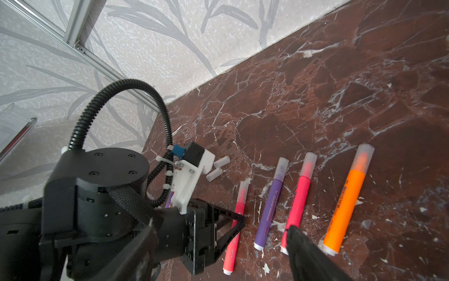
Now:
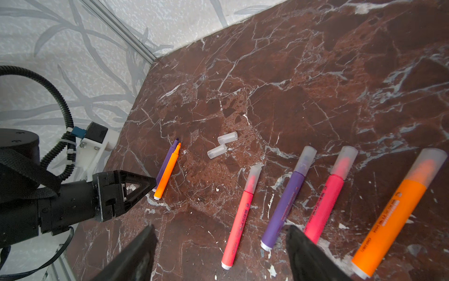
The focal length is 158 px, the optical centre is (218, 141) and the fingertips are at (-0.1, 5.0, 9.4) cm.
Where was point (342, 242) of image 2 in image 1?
[315, 230]
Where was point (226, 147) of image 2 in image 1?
[221, 170]
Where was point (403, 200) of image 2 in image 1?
[349, 186]
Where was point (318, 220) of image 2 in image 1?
[294, 216]
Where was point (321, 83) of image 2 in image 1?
[287, 109]
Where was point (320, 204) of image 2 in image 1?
[294, 202]
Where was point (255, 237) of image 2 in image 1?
[250, 241]
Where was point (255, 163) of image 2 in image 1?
[245, 179]
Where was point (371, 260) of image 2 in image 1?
[336, 238]
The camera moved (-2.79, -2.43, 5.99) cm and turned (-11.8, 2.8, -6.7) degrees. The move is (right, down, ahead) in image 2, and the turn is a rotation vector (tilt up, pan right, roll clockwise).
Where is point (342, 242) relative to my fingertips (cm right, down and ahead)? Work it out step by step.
In image 1: (315, 230)
Lens distortion: small
With the camera's turn undone = (315, 230) rotated by (11.8, -2.8, 6.7) degrees = (289, 198)
Shift in x = 289 − 342 = -53 px
Pixels from centre = 289 − 218 = 71 px
Depth = (focal length × move right − pixels from centre × move ahead) / shift = (158 × (-2.79) − 71 × 5.99) / (-53) = (-440.82 − 425.29) / (-53) = -866.11 / (-53) = 16.3 cm
Right of the camera ≈ 12.8 cm
Down from the camera ≈ 9.7 cm
From the fingertips = (right, down, depth) − fingertips = (12.8, 9.7, 16.3) − (-0.1, 5.0, 9.4) = (12.9, 4.7, 6.9) cm
If I closed now, would that point be between the fingertips? no
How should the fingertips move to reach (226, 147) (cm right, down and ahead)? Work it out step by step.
In image 1: (221, 170)
Lens distortion: small
With the camera's turn undone = (221, 170) rotated by (11.8, -2.8, 6.7) degrees = (212, 137)
Shift in x = 212 − 226 = -14 px
Pixels from centre = 212 − 218 = -6 px
Depth = (focal length × move right − pixels from centre × move ahead) / shift = (158 × (-2.79) − (-6) × 5.99) / (-14) = (-440.82 − (-35.94)) / (-14) = -404.88 / (-14) = 28.9 cm
Right of the camera = (x − centre x) × depth / focal length = (226 − 218) × 28.9 / 158 = 1.5 cm
Down from the camera = (y − centre y) × depth / focal length = (147 − 141) × 28.9 / 158 = 1.1 cm
From the fingertips = (right, down, depth) − fingertips = (1.5, 1.1, 28.9) − (-0.1, 5.0, 9.4) = (1.6, -3.9, 19.5) cm
If I closed now, would that point be between the fingertips? no
